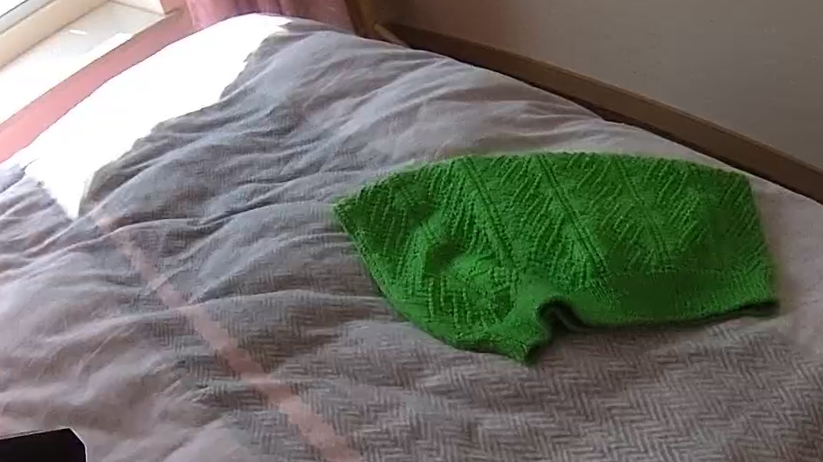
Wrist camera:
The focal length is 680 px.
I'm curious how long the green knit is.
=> 0.430 m.
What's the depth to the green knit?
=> 0.719 m.
